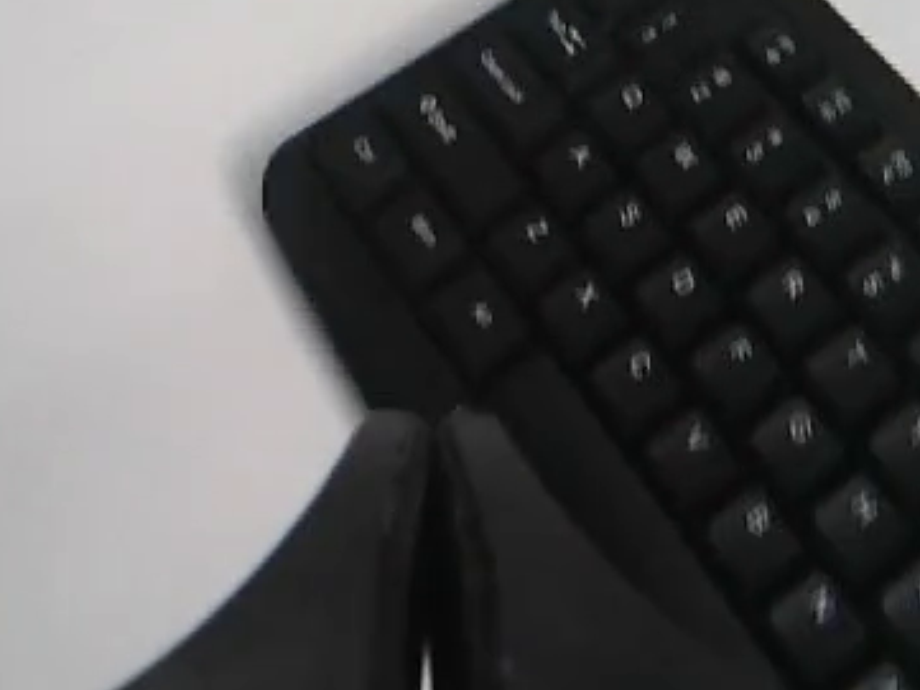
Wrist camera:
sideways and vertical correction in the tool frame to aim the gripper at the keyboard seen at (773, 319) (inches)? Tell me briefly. It's 3.0in to the right and 1.6in down.
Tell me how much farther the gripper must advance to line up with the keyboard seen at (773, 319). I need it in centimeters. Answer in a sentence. Only counting the approach direction, the keyboard seen at (773, 319) is forward of the fingertip plane by 14.3cm.
